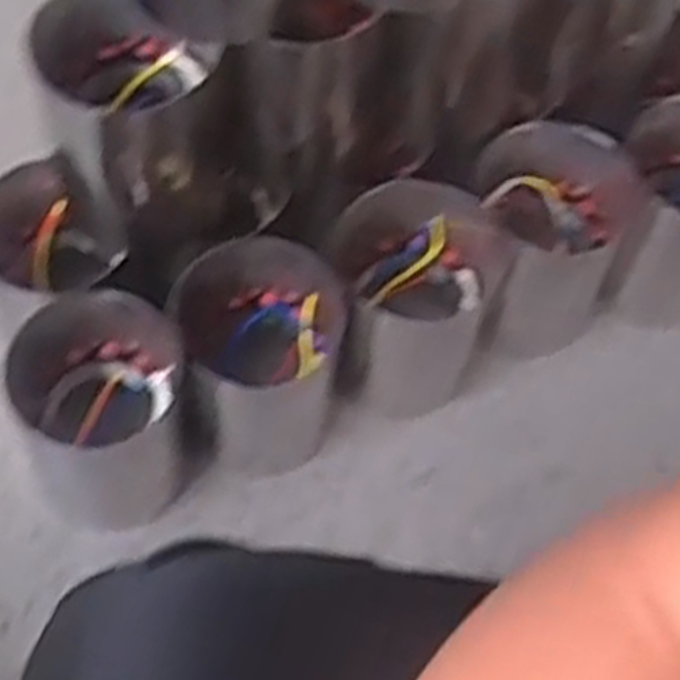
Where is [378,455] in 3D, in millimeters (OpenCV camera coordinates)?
(31, 92, 971)

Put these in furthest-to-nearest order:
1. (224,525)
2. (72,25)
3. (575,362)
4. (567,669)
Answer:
(575,362) > (224,525) > (72,25) > (567,669)

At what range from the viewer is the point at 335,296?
2.954 ft

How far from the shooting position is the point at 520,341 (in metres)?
1.012

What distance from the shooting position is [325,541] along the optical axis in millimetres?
950

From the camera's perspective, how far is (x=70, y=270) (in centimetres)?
96.1

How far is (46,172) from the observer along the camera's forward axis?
0.875m

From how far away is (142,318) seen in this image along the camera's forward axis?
33.95 inches

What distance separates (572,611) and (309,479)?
0.601 meters

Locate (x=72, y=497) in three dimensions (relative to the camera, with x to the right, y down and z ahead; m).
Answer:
(-0.208, 0.122, 0.935)

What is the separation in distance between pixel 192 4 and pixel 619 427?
19.21 inches

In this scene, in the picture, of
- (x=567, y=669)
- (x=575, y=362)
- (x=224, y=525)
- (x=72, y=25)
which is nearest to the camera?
(x=567, y=669)

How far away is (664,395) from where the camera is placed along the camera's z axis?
103.5cm

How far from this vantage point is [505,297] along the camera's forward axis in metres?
0.948

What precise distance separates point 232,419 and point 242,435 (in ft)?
0.095

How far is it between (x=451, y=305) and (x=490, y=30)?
9.30 inches

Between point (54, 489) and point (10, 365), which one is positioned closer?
point (10, 365)

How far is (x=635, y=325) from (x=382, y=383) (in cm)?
22.2

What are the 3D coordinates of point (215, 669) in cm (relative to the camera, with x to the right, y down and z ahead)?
(-4.6, 12.1, 44.2)

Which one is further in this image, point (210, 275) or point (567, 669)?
point (210, 275)

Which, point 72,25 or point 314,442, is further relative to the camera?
point 314,442

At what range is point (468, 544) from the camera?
986mm

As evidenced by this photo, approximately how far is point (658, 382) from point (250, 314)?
1.166 feet
